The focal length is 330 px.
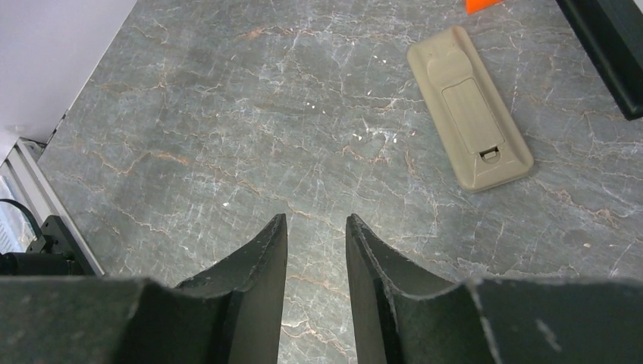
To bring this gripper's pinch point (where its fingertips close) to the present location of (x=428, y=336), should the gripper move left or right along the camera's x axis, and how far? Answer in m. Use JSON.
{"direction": "right", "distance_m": 0.017}

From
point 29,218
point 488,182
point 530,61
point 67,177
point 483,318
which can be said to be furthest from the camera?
point 67,177

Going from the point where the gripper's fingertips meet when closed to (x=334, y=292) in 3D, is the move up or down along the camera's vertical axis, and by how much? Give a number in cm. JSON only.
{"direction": "down", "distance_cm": 7.2}

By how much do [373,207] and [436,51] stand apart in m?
0.131

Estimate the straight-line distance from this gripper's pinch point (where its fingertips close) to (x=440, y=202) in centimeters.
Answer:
13.5

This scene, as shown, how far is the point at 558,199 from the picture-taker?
0.217 metres

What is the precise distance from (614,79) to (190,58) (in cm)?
42.0

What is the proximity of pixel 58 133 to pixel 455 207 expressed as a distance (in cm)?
58.3

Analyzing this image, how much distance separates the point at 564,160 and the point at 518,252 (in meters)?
0.070

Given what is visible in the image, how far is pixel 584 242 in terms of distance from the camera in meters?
0.206

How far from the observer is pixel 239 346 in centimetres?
6.2

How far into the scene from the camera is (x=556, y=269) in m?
0.208

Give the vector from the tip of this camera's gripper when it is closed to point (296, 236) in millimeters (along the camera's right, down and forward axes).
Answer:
(-19, 30, 142)

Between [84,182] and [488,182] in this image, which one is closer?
[488,182]

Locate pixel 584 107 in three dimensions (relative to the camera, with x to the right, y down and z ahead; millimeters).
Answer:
(182, -52, 223)

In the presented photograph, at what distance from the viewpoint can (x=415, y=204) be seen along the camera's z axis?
0.837ft

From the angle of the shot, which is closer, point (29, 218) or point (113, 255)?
point (113, 255)

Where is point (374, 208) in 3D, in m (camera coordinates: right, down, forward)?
(0.044, 0.021, 0.268)

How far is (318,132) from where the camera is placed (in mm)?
308

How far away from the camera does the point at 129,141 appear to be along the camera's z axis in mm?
427

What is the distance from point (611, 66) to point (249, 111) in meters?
0.300

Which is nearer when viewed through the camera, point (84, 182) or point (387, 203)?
point (387, 203)

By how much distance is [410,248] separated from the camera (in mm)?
249

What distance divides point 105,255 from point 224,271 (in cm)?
39.5

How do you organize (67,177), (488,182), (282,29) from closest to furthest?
(488,182) → (282,29) → (67,177)

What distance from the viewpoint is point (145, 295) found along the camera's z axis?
0.113ft

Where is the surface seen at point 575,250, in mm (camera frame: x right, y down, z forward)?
(163, 43, 207)
